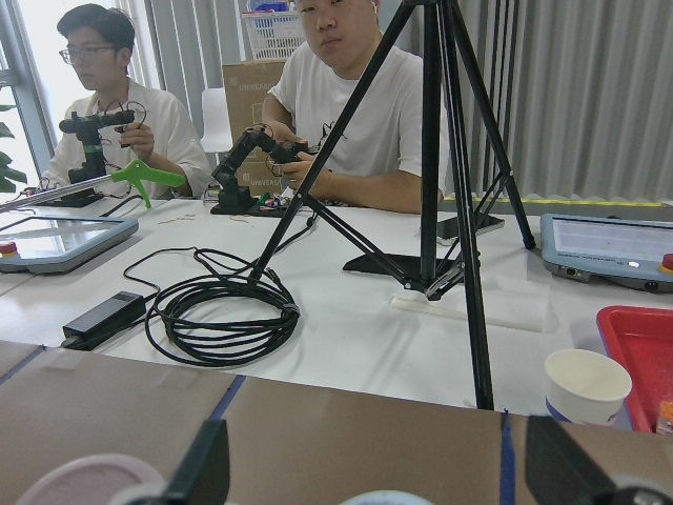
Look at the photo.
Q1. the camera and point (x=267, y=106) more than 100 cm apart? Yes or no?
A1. Yes

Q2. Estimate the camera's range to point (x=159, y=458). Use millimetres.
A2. 389 mm

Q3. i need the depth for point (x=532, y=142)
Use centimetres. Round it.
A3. 311 cm

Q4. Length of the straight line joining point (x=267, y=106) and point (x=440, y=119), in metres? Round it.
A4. 0.99 m

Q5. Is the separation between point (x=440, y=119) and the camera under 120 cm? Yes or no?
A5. Yes

